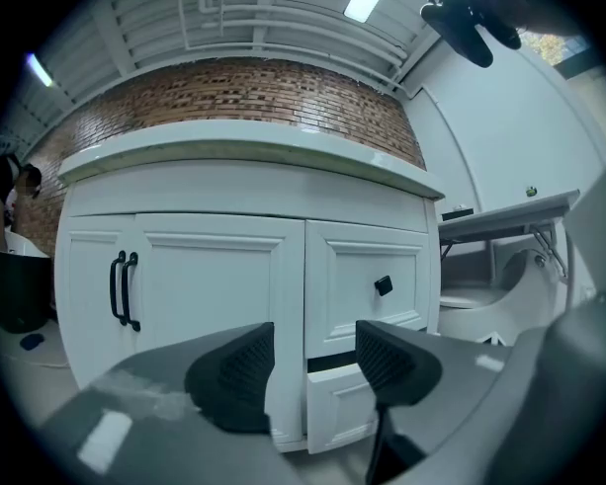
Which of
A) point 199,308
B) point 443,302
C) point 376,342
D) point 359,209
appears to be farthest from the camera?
point 443,302

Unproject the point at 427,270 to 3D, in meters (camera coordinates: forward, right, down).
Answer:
(0.269, 0.277, 0.062)

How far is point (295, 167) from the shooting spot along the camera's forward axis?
9.31 inches

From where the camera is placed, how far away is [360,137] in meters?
0.86

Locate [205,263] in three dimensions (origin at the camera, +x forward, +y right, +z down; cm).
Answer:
(19.2, -13.9, 2.9)

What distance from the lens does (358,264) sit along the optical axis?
0.24 meters

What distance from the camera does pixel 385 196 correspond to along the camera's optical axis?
0.27 meters

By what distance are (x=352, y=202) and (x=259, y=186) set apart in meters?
0.16

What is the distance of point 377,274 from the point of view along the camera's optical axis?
24.2cm

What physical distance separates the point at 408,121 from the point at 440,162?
23.89 inches

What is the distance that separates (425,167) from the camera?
0.97 meters

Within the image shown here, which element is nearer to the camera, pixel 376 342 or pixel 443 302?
pixel 376 342

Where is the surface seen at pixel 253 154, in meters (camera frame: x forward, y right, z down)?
(0.211, -0.079, -0.139)

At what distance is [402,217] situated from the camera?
0.890 ft

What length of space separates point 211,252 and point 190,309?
91mm

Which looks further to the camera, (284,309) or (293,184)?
(293,184)

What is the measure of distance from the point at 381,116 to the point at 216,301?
5.233 ft

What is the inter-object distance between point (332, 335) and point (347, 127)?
1162 millimetres

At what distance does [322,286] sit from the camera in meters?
0.22

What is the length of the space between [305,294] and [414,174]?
0.32m

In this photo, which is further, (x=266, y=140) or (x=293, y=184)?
(x=293, y=184)

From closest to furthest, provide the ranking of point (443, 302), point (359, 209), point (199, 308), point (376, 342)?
1. point (376, 342)
2. point (199, 308)
3. point (359, 209)
4. point (443, 302)

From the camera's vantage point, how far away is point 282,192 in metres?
0.23
